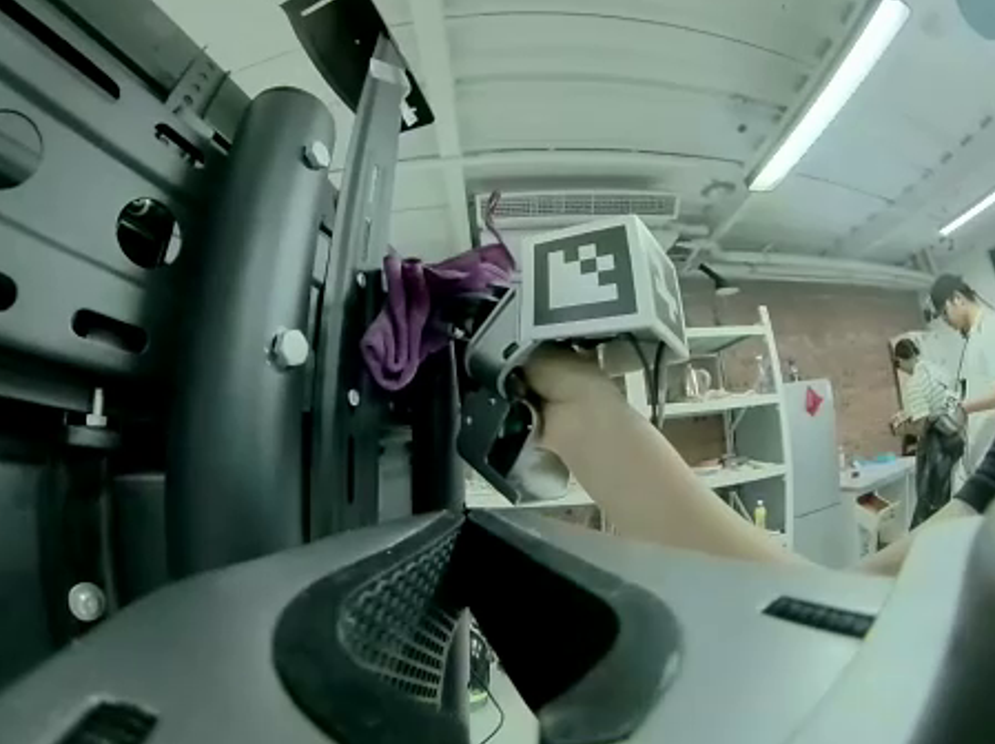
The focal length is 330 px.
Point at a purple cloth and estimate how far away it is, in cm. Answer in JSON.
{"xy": [404, 333], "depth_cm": 24.7}
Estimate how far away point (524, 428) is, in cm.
19.2
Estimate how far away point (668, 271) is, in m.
0.18
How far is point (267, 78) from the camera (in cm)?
119.9
